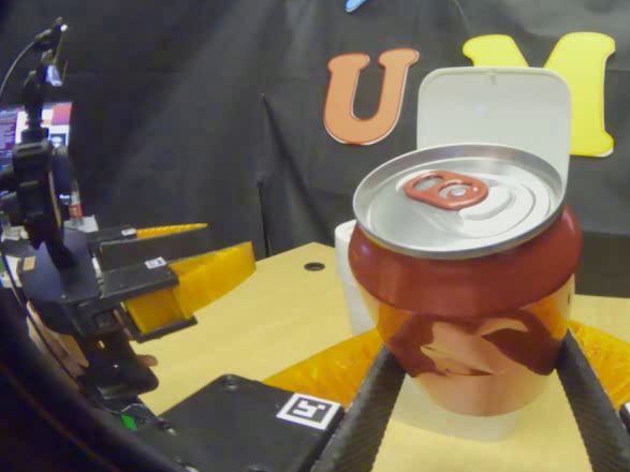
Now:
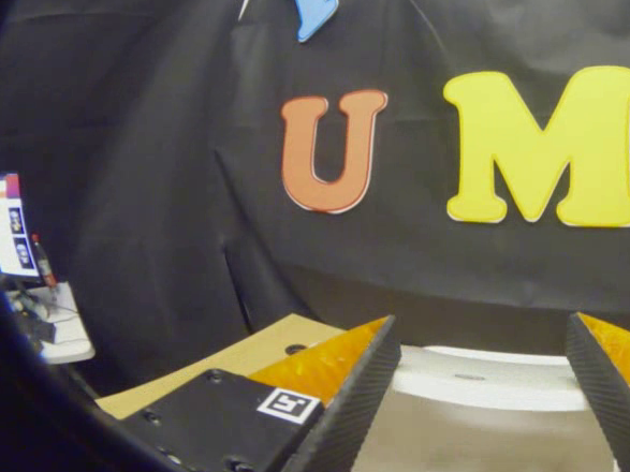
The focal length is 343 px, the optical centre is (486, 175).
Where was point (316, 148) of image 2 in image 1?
[355, 93]
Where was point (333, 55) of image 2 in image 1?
[375, 22]
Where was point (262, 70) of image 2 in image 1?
[312, 33]
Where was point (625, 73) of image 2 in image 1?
[600, 38]
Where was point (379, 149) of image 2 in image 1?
[408, 93]
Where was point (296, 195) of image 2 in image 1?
[334, 131]
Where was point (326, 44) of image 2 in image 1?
[370, 13]
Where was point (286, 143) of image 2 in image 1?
[330, 89]
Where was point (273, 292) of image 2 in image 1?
[296, 214]
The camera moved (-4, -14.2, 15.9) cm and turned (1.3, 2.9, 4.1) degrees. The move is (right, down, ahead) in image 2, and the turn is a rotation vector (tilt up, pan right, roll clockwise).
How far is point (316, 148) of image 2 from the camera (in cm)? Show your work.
In image 1: (355, 93)
Lens distortion: too large to triangulate
Depth by eye ≈ 71.2 cm
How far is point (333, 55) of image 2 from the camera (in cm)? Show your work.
In image 1: (375, 22)
Lens distortion: too large to triangulate
Depth by eye ≈ 69.3 cm
